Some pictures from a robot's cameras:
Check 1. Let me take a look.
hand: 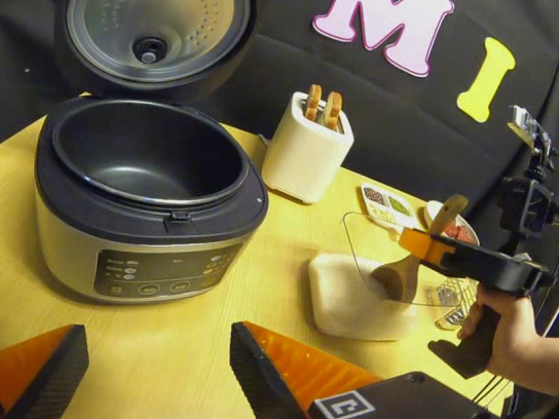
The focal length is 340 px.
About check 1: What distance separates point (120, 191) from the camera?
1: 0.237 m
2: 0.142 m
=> 1
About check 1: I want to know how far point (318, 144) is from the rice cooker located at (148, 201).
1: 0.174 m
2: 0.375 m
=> 2
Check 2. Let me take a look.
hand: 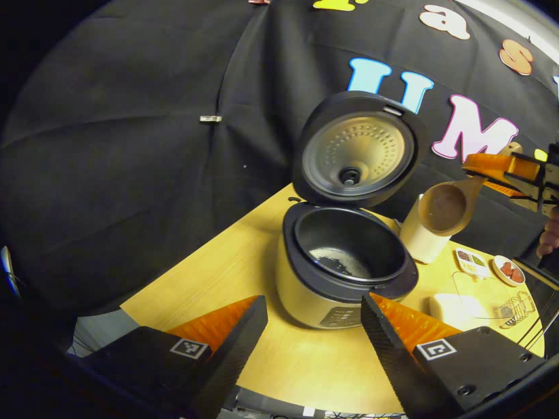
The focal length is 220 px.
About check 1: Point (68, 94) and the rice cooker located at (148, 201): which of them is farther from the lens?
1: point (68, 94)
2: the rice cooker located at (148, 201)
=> 1
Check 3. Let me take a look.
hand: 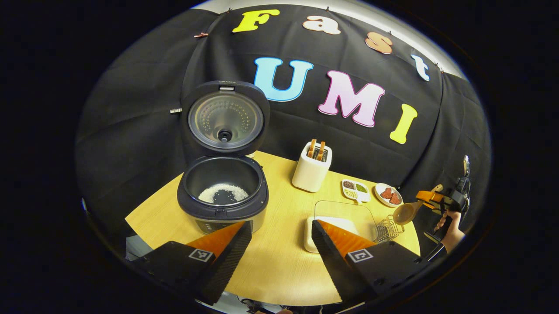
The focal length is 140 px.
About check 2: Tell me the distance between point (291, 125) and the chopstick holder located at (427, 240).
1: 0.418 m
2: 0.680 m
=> 2
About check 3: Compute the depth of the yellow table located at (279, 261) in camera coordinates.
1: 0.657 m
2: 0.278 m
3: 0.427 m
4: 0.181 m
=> 2
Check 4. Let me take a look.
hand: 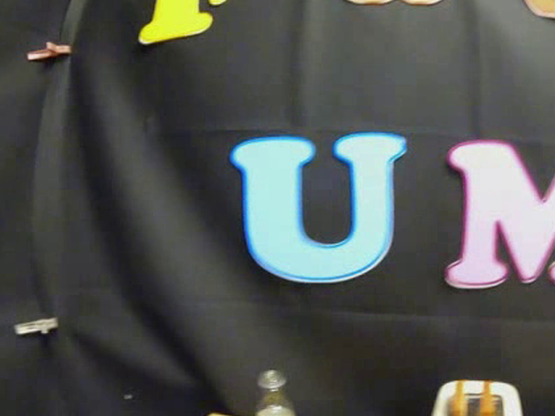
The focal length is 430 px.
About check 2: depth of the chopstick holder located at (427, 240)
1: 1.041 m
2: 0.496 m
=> 2
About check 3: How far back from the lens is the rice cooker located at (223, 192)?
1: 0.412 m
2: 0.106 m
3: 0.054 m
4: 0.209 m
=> 1
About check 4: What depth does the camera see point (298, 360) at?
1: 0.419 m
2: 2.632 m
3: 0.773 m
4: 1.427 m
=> 3
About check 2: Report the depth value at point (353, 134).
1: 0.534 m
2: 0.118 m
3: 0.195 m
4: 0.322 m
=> 4
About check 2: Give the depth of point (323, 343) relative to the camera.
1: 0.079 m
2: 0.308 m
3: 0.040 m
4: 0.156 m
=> 2
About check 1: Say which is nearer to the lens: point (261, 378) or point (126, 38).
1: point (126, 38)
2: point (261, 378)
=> 2
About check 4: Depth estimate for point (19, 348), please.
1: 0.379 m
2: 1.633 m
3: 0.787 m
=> 3
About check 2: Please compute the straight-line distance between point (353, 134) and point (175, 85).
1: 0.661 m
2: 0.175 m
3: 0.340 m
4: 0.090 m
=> 1
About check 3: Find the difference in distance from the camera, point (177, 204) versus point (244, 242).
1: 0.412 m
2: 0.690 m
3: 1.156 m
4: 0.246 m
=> 4
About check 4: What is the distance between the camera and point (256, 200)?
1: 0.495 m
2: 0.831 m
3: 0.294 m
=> 2
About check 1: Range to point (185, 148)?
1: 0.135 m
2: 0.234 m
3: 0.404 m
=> 3
